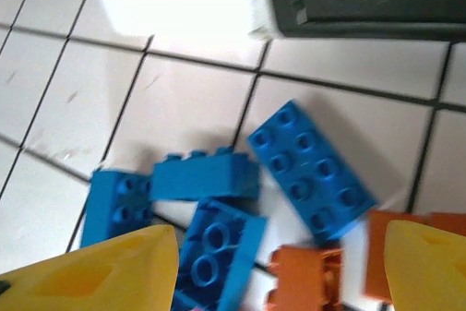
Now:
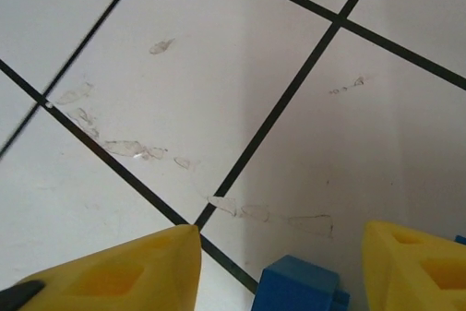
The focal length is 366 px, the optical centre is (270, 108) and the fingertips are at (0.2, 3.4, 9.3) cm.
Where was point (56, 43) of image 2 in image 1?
[24, 115]
